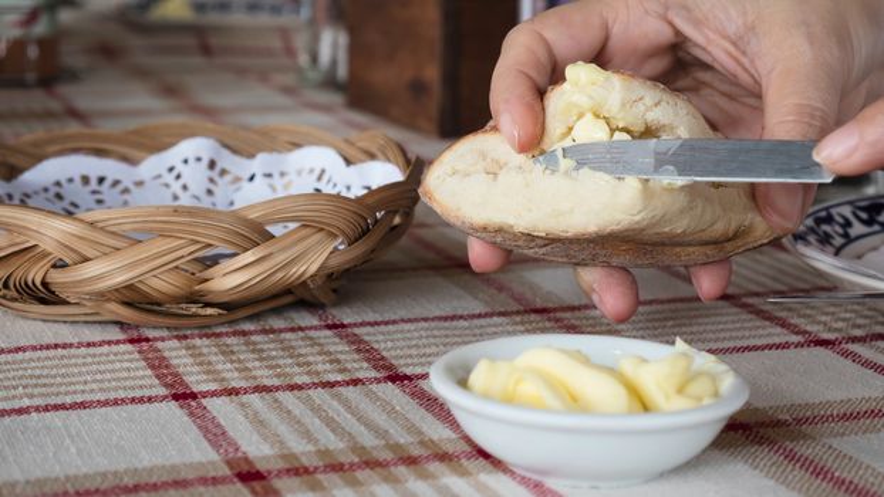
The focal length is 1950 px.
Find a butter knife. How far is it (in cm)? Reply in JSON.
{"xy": [697, 161], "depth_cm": 59.5}
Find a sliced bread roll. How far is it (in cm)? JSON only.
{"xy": [589, 195], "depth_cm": 61.1}
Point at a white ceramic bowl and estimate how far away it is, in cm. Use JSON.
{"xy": [580, 432], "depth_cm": 52.8}
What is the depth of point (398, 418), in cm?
60.7
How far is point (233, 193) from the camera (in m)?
0.807
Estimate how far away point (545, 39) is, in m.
0.742
